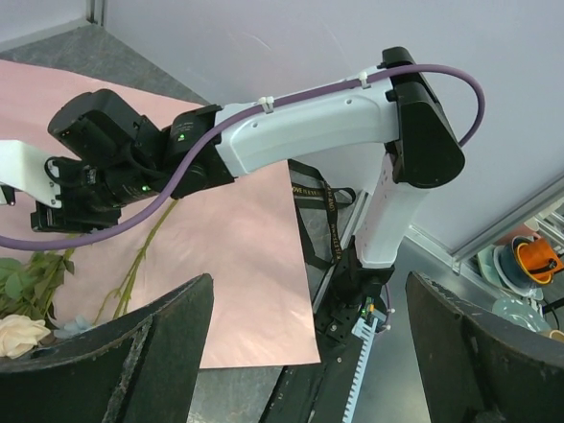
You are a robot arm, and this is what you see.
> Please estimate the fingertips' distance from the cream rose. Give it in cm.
38.6
